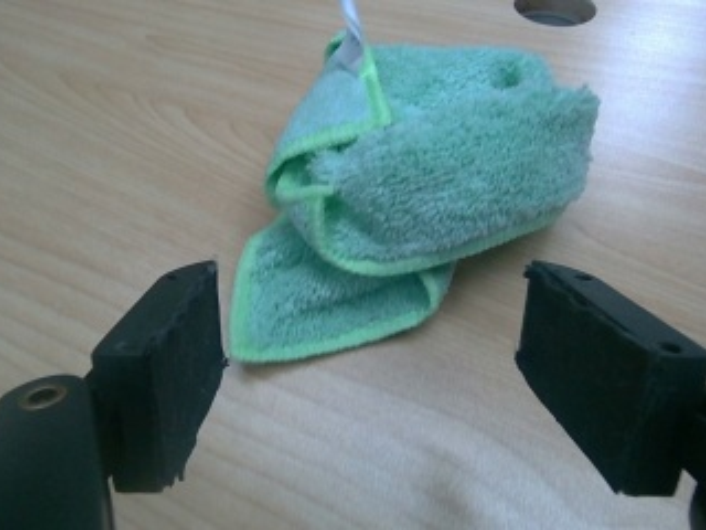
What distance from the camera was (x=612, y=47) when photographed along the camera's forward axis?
280mm

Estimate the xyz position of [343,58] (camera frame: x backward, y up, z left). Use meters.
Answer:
(-0.195, 0.084, 0.004)

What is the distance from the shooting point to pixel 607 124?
0.239 m

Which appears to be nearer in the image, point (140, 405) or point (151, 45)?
point (140, 405)

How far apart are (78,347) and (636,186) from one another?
0.238 m

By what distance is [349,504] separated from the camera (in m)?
0.141

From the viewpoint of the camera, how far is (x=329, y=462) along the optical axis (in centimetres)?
14.7

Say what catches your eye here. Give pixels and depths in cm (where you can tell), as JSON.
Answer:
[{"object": "brighter green hem", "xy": [391, 270], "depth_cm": 16.0}, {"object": "light wooden table", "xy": [29, 142], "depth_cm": 24.0}, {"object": "tabletop", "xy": [554, 7]}, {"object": "small white tag", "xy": [354, 25]}]

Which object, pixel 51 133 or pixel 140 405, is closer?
pixel 140 405

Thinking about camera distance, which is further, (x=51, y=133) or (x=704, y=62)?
(x=704, y=62)

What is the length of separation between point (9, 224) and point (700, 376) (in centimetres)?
24.7

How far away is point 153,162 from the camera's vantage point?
0.228 m

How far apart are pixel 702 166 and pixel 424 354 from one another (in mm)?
161

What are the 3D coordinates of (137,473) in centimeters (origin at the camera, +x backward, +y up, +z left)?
(-6.9, -3.1, 3.2)

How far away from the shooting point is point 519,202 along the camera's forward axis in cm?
15.8

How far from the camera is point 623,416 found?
0.074 meters

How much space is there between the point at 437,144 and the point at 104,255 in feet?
0.464

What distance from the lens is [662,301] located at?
0.591 feet
